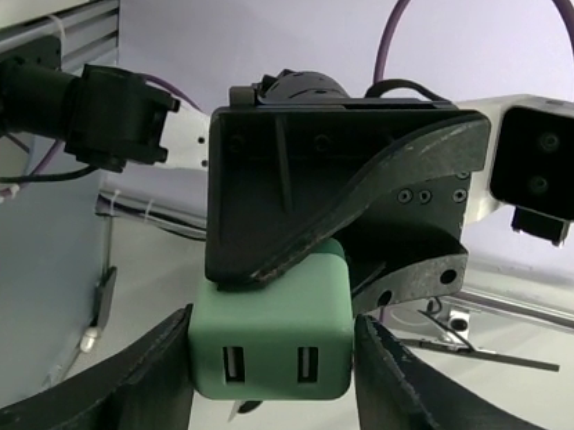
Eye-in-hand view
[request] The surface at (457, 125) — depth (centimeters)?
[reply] 18.8 cm
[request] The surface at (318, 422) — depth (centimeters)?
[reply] 107.9 cm
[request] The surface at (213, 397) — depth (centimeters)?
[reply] 13.2 cm
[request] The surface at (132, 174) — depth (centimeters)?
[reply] 86.7 cm
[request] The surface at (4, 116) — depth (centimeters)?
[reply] 49.6 cm
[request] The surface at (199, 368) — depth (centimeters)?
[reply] 12.8 cm
